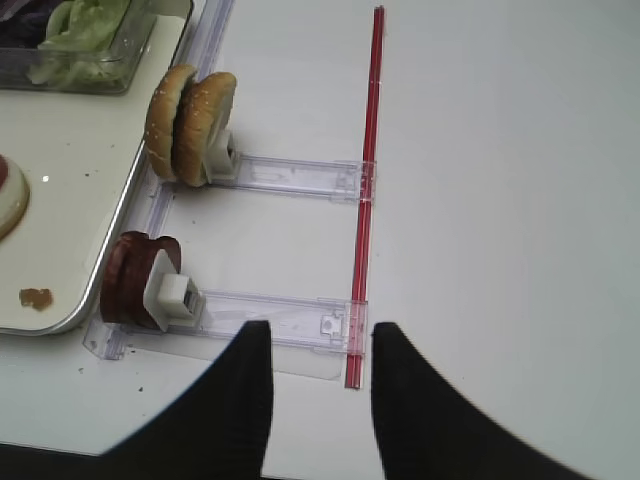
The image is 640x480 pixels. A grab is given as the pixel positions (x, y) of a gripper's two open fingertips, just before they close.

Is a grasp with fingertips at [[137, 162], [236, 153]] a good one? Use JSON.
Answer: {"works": false, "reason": "slips"}

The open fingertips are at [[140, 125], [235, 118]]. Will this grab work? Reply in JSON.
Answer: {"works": true}

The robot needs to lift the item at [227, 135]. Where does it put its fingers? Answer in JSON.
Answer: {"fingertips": [[142, 98], [244, 140]]}

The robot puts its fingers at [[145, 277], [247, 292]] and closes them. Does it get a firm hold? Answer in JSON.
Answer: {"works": false, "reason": "finger_hits_object"}

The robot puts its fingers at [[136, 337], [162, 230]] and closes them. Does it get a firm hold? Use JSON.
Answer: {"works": true}

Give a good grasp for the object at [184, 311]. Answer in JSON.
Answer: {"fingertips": [[88, 331], [204, 255]]}

